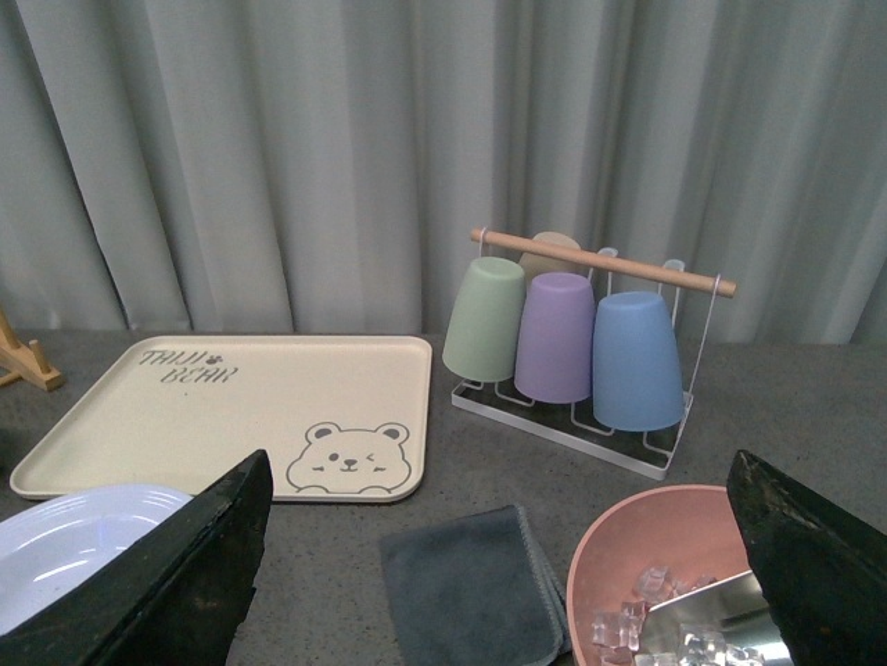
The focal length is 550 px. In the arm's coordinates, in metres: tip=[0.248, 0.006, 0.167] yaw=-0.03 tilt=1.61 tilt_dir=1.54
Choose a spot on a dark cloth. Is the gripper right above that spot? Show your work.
Dark cloth: at (471, 584)
Where the gripper would land: below the image
Error right in the image: about 0.005 m
Error up in the image: about 0.198 m
Image right, in the arm's axes = (cos(yaw), sin(yaw)) = (cos(-0.03), sin(-0.03)) = (1.000, -0.030)
Image up, in the arm's axes = (-sin(yaw), cos(yaw)) = (0.030, 1.000)
Move = error right * image right + error up * image up = 0.005 * (1.000, -0.030) + 0.198 * (0.030, 1.000) = (0.011, 0.198) m
New position = tip + move = (0.248, 0.006) + (0.011, 0.198) = (0.259, 0.204) m
Distance to move = sqrt(0.011^2 + 0.198^2) = 0.198 m
Lined up (within 0.02 m)? 0.198 >= 0.02, so no
